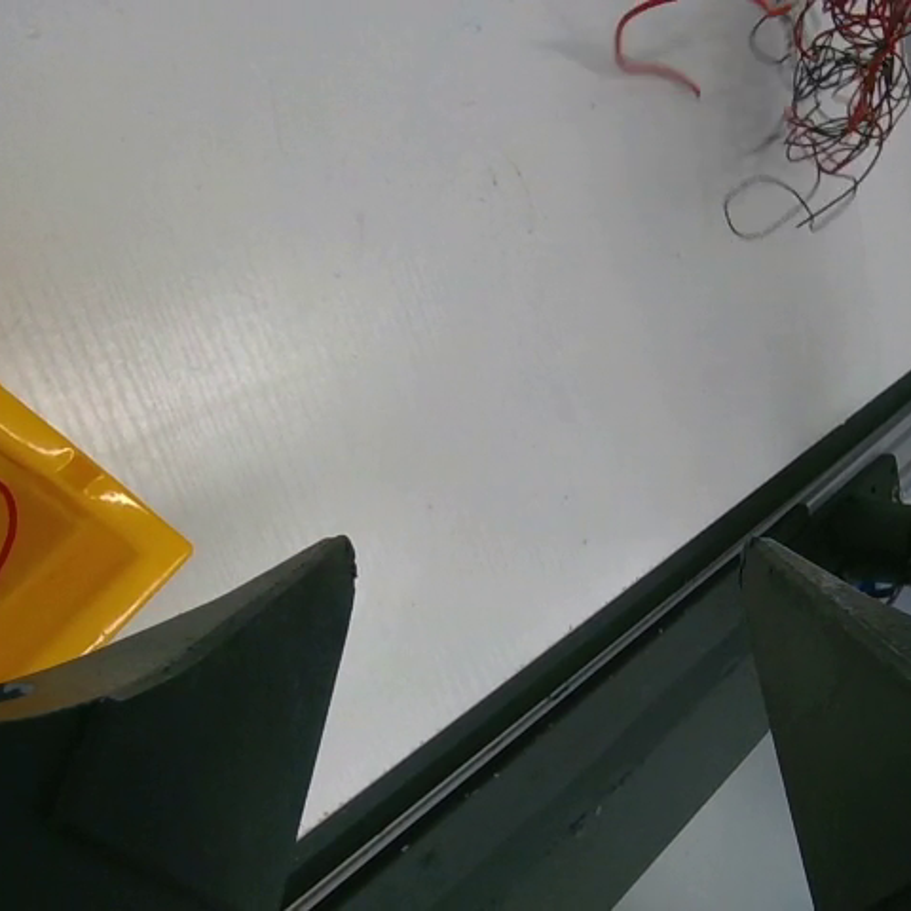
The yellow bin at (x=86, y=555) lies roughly 13.7 centimeters from the fingertips.
